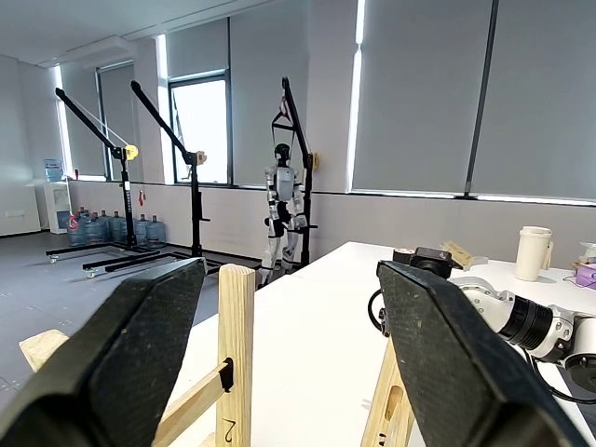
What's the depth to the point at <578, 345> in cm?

31.9

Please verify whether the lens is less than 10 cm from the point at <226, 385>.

Nope

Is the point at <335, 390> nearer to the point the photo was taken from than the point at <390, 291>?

Nope

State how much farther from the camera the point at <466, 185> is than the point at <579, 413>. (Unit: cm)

175.1

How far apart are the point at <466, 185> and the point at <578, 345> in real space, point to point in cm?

212.0

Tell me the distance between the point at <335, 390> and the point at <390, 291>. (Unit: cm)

42.5

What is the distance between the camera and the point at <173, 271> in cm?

7.8

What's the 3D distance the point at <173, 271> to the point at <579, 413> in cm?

57.3

